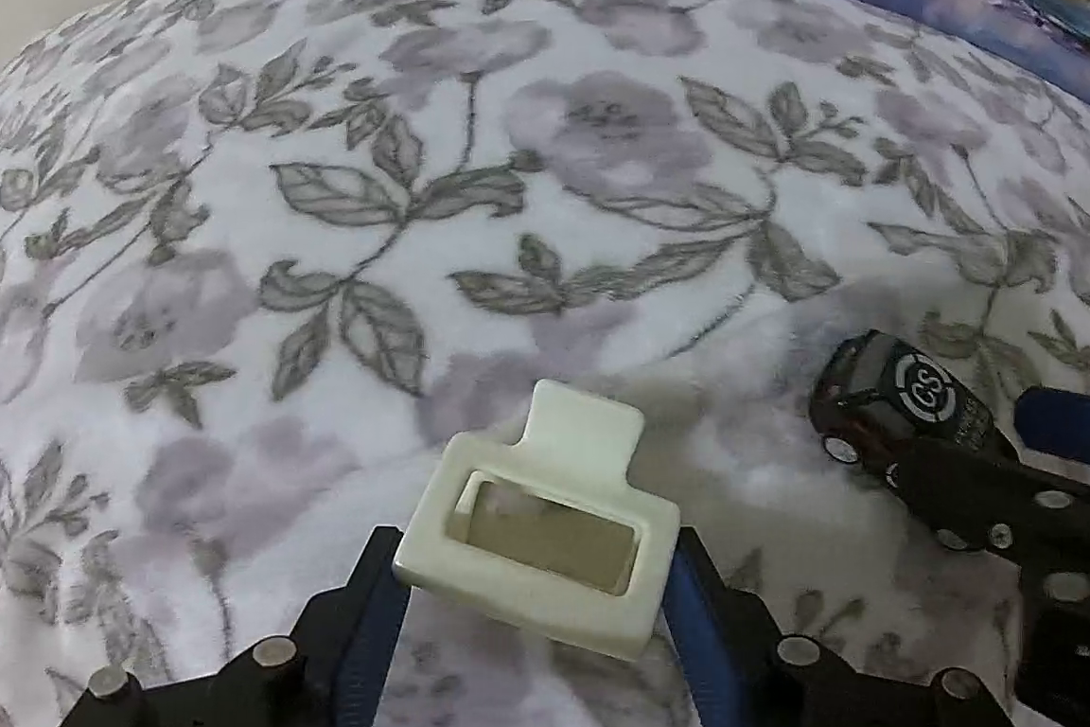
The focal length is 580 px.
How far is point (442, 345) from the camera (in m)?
0.157
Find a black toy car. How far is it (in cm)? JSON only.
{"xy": [881, 393], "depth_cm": 12.2}
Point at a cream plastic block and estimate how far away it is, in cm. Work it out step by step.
Pixel: (587, 585)
Edges: (436, 470), (673, 549)
Span in pixels = √((673 - 436)² + (549 - 470)²) = 250 px
Actual span ≈ 5.0 cm
Distance = focal length × actual span / span in pixels = 580 × 5.0 / 250 = 11.6 cm
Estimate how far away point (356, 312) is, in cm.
16.2
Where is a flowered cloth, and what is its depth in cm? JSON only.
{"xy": [276, 226], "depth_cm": 17.7}
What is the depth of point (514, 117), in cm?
19.4
